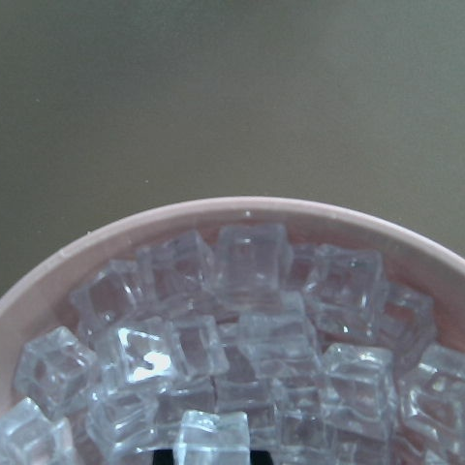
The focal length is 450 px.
### Can you tell whether the ice seen at (x=56, y=368) is broader than 1.3 cm? (yes/no)
Yes

